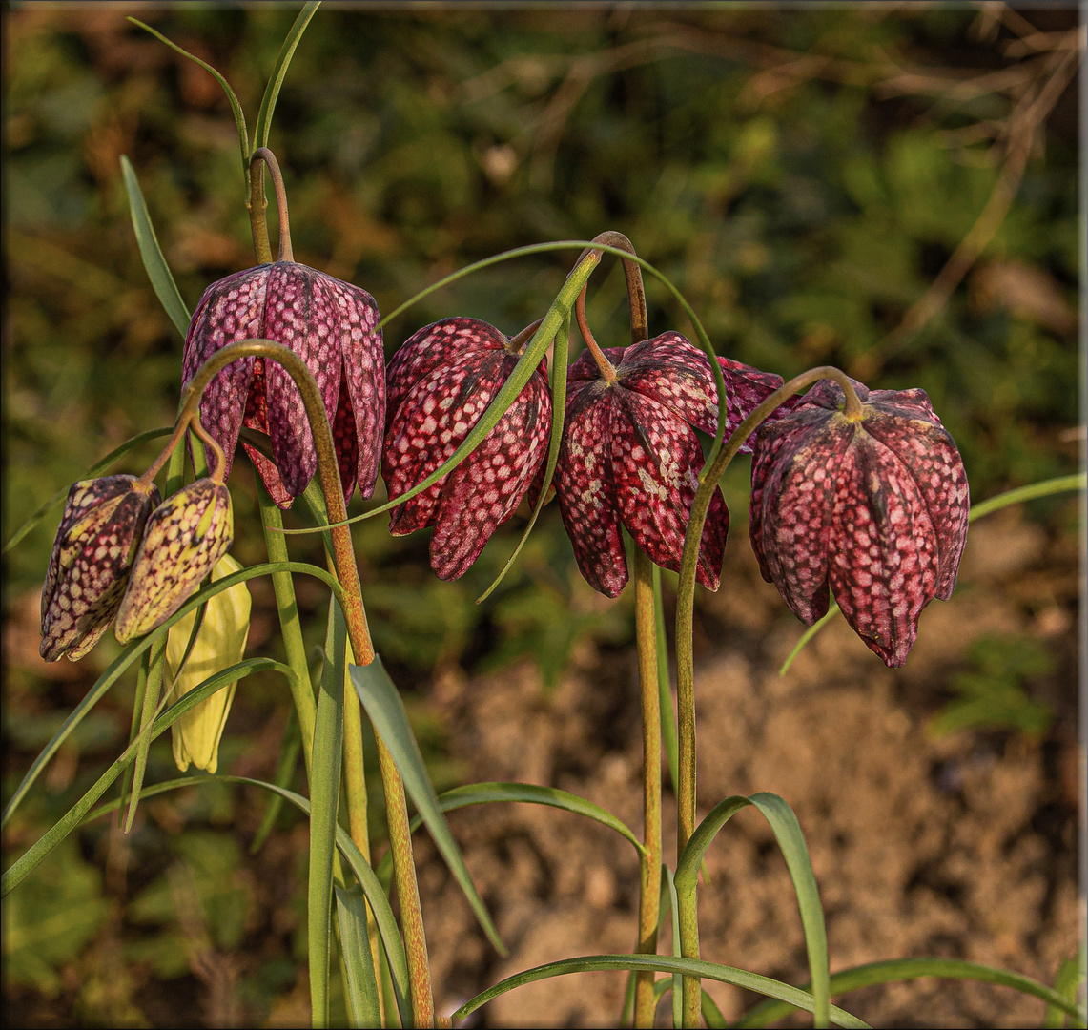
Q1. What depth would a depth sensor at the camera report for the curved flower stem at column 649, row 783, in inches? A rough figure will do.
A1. about 12 in

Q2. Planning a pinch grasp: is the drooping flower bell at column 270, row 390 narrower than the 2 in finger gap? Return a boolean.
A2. true

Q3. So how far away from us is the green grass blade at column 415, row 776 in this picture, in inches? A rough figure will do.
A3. about 10 in

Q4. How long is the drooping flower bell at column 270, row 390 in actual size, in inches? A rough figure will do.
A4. about 2 in

